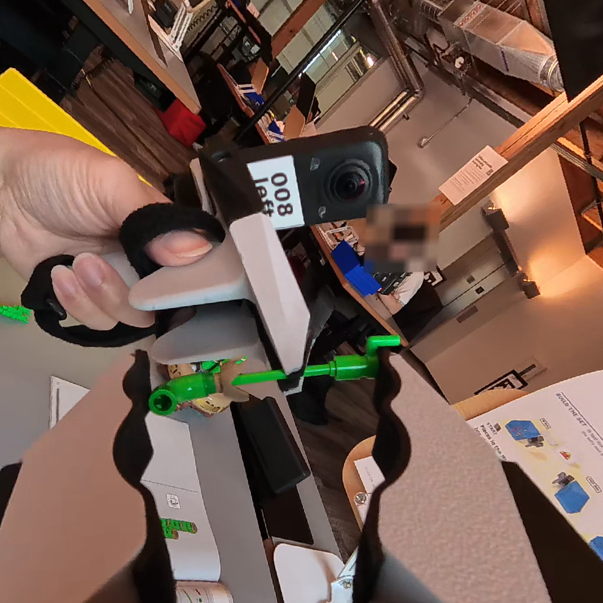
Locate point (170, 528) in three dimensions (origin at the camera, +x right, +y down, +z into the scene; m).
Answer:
(-0.128, 0.220, 0.396)

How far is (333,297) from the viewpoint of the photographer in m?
2.820

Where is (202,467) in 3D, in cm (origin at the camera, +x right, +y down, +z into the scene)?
(-12.0, 20.0, 50.7)

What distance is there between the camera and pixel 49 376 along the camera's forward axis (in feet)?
1.381

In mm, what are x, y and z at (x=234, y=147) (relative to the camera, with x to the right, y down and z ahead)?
(-29, -59, 199)

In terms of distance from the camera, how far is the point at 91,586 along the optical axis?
0.188 ft

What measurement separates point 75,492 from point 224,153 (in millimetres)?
154

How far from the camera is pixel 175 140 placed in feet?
15.186

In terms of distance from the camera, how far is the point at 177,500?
17.09 inches

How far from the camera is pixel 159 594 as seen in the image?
0.066 metres

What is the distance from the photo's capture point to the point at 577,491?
42.1cm

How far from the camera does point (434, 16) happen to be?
576.2 cm

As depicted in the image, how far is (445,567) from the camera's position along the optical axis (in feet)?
0.210
